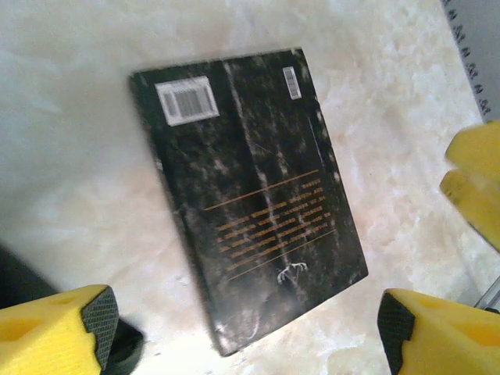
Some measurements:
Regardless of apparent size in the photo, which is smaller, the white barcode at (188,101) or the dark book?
white barcode
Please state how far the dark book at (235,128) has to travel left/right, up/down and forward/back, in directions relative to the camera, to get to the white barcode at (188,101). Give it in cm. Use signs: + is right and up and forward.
[-3.3, +1.6, -1.3]
